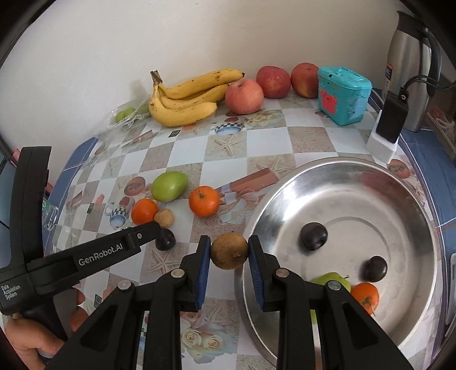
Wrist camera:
(1) Imagine arms parked at each side of the frame. Which arm, left or right, would need to stretch more to reach the teal box @ (344,91)?
Solution: Left.
(2) If a laser pointer's dot moved from the brown round fruit @ (228,248) to the orange @ (144,210) on a screen displaying this picture, would it travel right or left?
Solution: Left.
(3) Would the orange @ (144,210) lead if the brown round fruit @ (228,248) and the orange @ (144,210) got reeled in toward the camera together?
Solution: No.
(4) The gripper is over the orange @ (144,210) and must go to the brown round fruit @ (228,248). Which way across the image should it move, left or right?
Solution: Right.
(5) Would nudging the camera leftward bring the teal box @ (344,91) closer to the middle of the view?
Solution: No.
